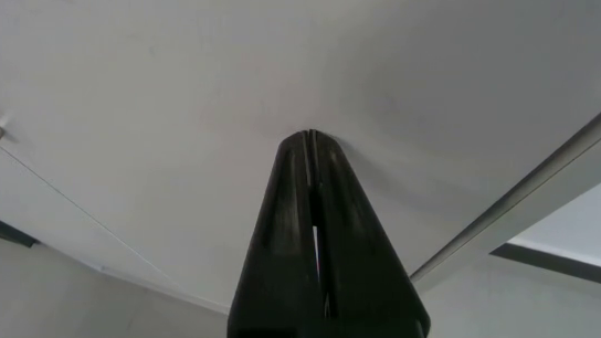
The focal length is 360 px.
Operator: Let me know the depth of the white door panel at (208, 75).
Robot: About 12 centimeters.
Operator: How far do you reckon the spot at (118, 337) is from the spot at (245, 106)?
Robot: About 86 centimeters.
Operator: Depth estimate for the spot at (441, 317), please.
Robot: About 82 centimeters.
Operator: Say which is nearer to the lens: the spot at (108, 337) or the spot at (165, 93).
Robot: The spot at (165, 93).
Operator: Out of the spot at (118, 337) and the spot at (231, 73), which is closer in?
Robot: The spot at (231, 73).
Operator: Where along the depth axis is the spot at (245, 106), counting from the camera?
Robot: About 13 centimeters.
